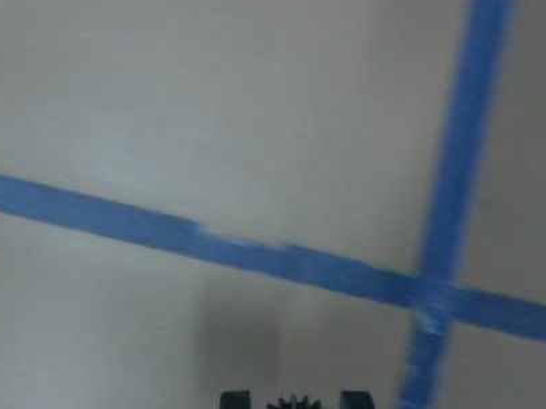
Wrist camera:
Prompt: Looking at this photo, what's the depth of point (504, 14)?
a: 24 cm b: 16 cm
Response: b

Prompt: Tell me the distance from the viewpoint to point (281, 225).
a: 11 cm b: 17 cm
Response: b

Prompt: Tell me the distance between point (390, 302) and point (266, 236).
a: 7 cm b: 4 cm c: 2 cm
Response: b

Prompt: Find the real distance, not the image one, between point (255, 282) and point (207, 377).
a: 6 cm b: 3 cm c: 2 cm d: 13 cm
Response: b

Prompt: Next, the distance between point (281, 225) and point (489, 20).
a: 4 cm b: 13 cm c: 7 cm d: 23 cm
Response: c

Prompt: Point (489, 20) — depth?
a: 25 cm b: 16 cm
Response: b

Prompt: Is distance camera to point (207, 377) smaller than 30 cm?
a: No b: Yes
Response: b

